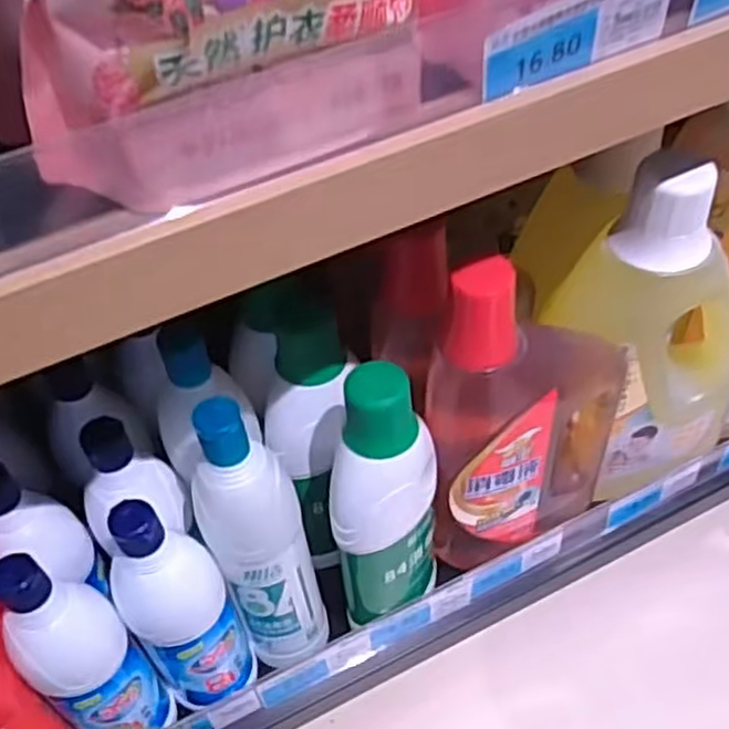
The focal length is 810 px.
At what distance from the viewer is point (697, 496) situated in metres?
0.719

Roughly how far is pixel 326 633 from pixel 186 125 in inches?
16.64

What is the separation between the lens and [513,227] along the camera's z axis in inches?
28.13

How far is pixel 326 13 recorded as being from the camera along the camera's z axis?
32.2 cm

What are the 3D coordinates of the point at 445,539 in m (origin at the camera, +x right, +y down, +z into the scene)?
(0.066, 0.146, 0.637)

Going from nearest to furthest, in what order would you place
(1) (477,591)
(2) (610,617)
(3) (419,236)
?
(3) (419,236) → (1) (477,591) → (2) (610,617)

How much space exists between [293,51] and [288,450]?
0.296 m

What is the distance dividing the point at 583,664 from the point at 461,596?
0.550 feet

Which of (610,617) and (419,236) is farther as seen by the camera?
(610,617)

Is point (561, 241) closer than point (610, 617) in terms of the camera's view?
Yes

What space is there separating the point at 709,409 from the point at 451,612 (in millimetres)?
260

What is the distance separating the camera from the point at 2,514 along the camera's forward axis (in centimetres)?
48.7

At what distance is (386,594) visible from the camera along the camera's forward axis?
589mm

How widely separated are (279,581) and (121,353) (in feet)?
0.660

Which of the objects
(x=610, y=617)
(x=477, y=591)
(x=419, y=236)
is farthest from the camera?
(x=610, y=617)

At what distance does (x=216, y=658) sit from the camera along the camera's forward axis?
0.539 metres

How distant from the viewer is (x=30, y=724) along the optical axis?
479mm

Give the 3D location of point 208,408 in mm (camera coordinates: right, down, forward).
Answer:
(-85, 31, 456)

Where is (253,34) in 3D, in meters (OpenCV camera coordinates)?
(-0.037, -0.104, 0.311)

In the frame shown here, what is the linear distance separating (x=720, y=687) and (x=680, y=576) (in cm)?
11.6

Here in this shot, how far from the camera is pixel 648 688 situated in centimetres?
67.9

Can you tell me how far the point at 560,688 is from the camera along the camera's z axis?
2.228 feet
